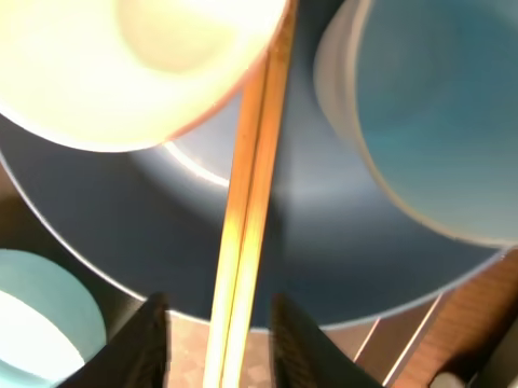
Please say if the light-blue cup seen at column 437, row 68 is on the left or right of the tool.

right

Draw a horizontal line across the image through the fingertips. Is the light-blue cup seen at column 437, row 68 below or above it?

above

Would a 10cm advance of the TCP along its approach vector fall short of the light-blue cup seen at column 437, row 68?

no

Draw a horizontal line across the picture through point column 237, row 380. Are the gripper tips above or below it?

above

